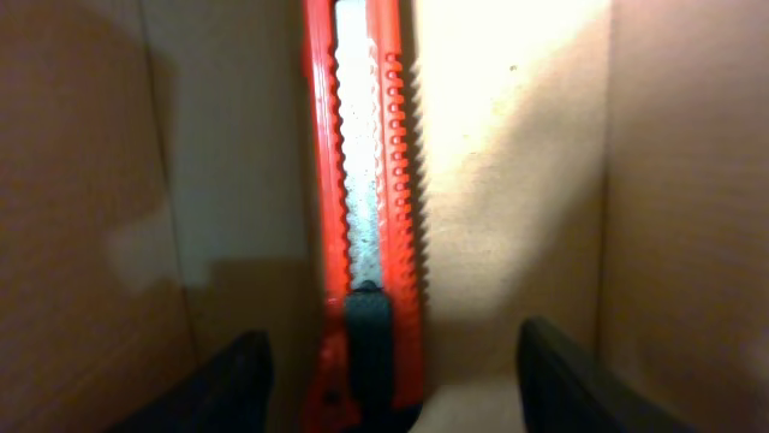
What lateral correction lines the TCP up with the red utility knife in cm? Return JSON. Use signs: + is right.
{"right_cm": -0.4}

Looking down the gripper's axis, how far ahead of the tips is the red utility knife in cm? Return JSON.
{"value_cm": 0.6}

